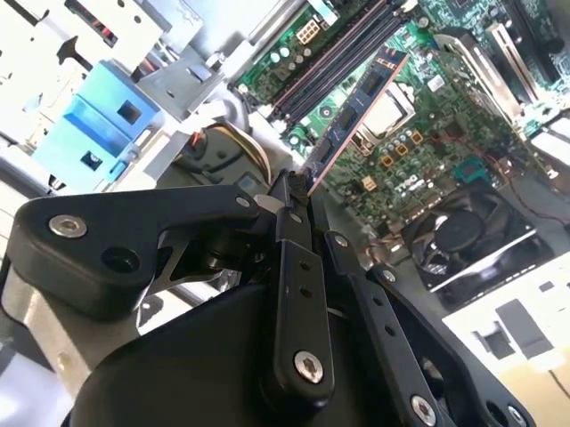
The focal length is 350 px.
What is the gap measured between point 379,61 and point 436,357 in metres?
0.112

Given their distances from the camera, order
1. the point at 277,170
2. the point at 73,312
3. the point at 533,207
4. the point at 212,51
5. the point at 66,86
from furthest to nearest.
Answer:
1. the point at 277,170
2. the point at 212,51
3. the point at 533,207
4. the point at 66,86
5. the point at 73,312

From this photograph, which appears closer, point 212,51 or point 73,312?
point 73,312

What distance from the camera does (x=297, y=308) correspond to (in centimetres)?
7.5

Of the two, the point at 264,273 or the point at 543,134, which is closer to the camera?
the point at 264,273

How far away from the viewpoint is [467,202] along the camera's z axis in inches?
12.72

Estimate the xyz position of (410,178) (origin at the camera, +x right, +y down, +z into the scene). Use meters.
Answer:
(0.139, -0.038, 0.389)

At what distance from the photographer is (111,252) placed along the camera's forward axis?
71 mm

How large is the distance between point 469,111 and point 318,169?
0.899 ft

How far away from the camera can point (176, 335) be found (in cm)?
6.4

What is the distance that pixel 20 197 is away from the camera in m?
0.227

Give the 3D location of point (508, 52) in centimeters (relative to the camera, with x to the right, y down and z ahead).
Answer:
(19.9, -14.3, 31.0)

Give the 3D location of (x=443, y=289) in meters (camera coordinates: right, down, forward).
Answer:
(0.134, 0.065, 0.295)

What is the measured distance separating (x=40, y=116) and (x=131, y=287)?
203mm

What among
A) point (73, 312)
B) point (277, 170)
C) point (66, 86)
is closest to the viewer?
point (73, 312)

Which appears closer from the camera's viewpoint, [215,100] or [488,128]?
[215,100]

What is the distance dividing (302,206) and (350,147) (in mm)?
257

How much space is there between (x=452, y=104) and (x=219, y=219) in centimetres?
32.8

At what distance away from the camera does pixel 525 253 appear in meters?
0.268

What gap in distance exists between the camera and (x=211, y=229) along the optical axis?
100mm

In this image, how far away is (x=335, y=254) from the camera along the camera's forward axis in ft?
0.364

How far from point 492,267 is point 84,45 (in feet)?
1.034

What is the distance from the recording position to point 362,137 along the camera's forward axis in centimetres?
36.1
